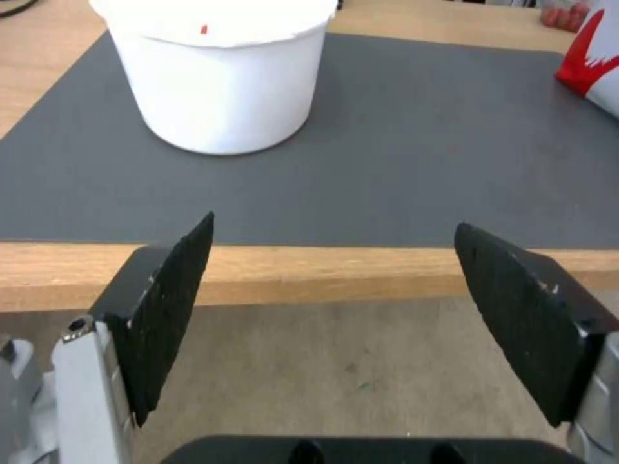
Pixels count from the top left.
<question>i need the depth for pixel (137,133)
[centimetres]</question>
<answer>It's about 30.5 cm away.</answer>
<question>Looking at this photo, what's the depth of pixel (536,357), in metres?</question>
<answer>Its depth is about 0.085 m.</answer>
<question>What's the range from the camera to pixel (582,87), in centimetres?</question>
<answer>Close to 45.8 cm.</answer>
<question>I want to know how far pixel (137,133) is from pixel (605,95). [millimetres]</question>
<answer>Best guess: 598 mm.</answer>
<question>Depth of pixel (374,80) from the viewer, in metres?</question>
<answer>0.432 m or so.</answer>
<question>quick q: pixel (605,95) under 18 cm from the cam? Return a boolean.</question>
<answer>false</answer>
